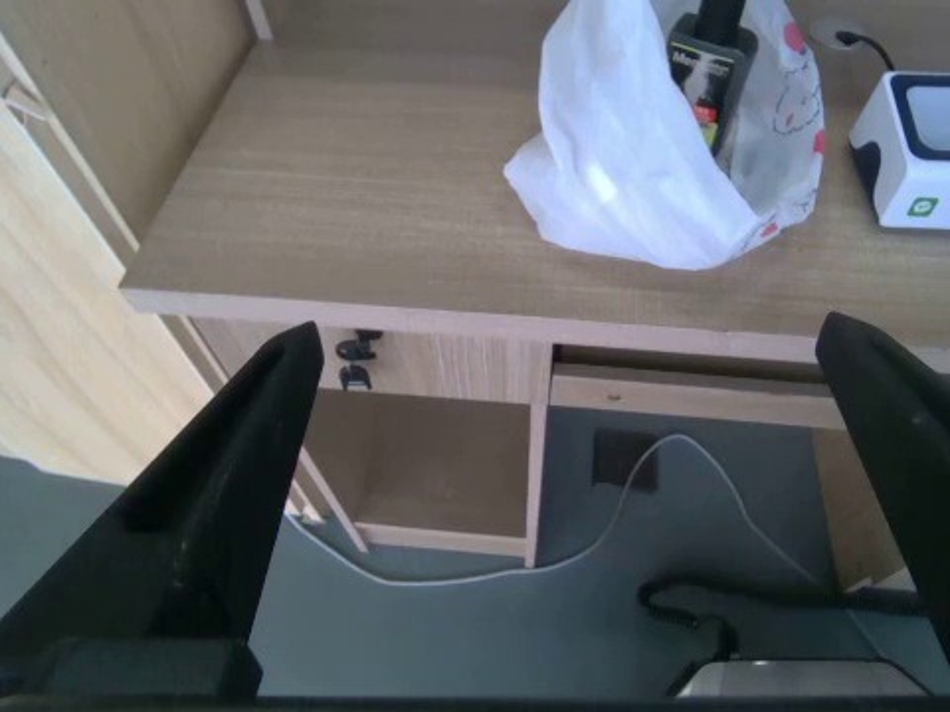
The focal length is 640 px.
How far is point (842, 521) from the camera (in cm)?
99.9
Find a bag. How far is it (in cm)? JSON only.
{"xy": [628, 190], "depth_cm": 42.2}
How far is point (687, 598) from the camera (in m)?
1.004
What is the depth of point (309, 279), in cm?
45.4
